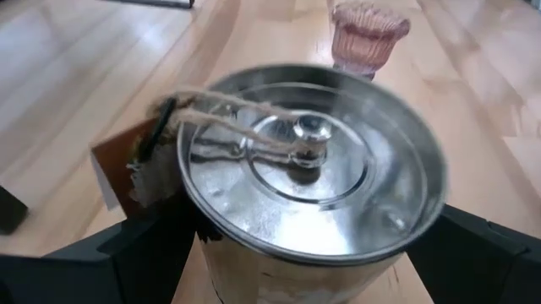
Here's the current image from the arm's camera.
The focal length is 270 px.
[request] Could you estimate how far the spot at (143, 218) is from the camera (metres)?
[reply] 0.076 metres
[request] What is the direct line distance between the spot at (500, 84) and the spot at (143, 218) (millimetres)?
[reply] 344 millimetres
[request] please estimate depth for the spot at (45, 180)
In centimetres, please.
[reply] 16.3 centimetres
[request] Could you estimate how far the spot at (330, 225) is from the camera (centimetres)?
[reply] 7.8 centimetres
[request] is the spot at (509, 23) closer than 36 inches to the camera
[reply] yes
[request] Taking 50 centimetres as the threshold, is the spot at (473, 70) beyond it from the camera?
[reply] no
